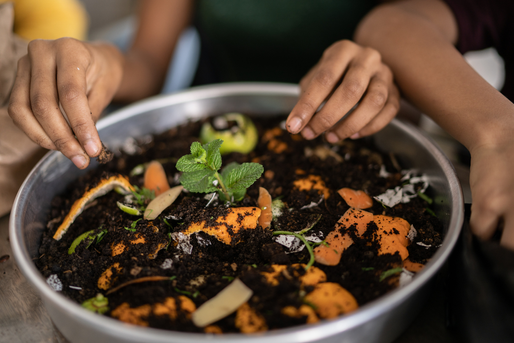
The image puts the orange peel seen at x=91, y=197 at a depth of 0.362 metres.
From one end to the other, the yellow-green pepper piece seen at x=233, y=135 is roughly 0.066 metres.
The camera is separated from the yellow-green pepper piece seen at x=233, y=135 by 0.438 metres.
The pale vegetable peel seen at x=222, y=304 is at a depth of 0.268 metres.
